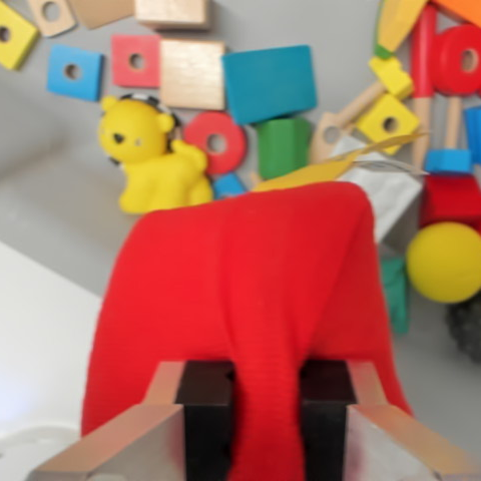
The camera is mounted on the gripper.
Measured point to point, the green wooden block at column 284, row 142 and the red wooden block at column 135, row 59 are 5.0 inches apart.
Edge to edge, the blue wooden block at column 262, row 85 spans 1.7 inches.
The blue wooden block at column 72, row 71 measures 1.5 inches across.
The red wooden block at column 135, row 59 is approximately 1.4 inches in width.
